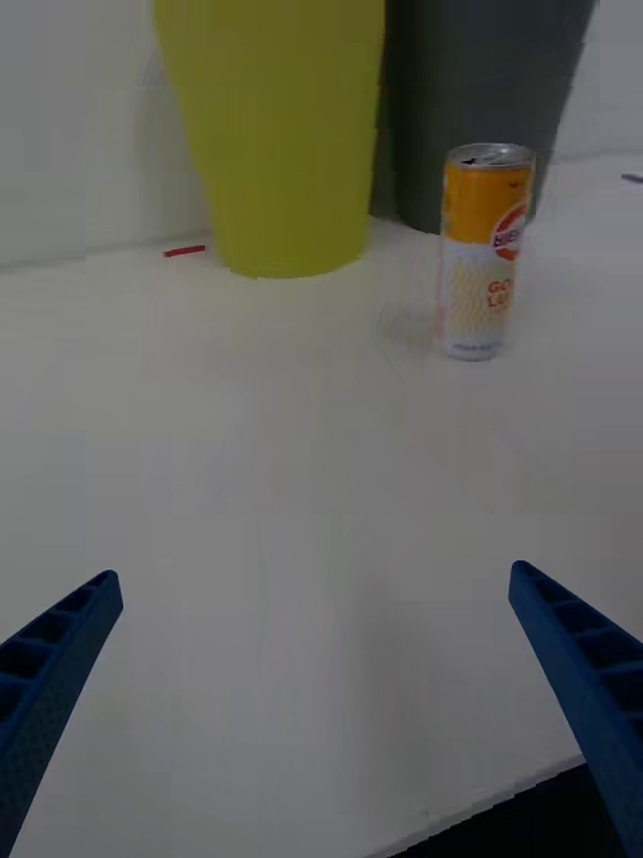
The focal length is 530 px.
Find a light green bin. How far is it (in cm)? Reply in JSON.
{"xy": [281, 134], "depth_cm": 42.0}
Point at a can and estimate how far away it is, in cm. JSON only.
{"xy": [486, 254], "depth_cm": 32.6}
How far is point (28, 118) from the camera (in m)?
0.50
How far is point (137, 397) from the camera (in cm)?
38.0
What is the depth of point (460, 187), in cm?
30.9
